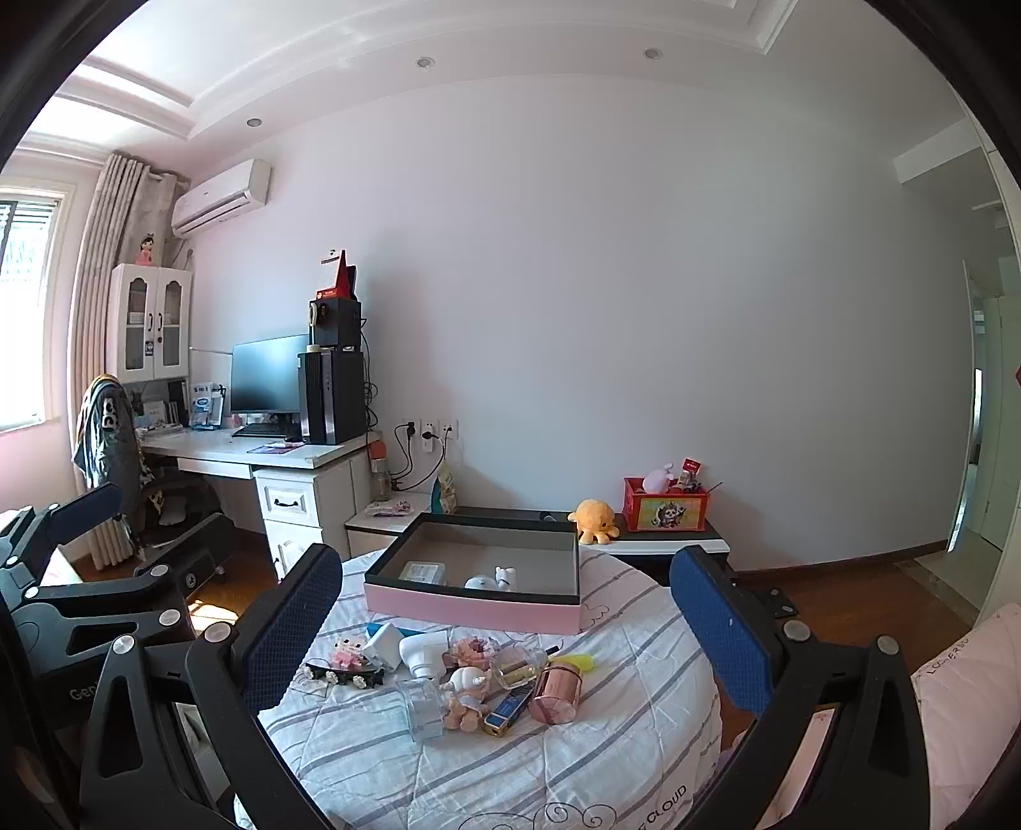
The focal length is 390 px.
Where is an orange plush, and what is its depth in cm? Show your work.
Location: (593, 517)
Edge pixels: (583, 500), (605, 543)
Apparent size = √((605 - 583)² + (543 - 500)²) = 48 px
True size ≈ 18.0 cm
Depth = focal length × true size / apparent size = 390 × 18.0 / 48 = 146.2 cm
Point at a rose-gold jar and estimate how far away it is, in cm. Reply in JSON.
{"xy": [558, 690], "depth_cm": 30.5}
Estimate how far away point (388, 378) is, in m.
1.729
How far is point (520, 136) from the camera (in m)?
1.479
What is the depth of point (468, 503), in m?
1.766
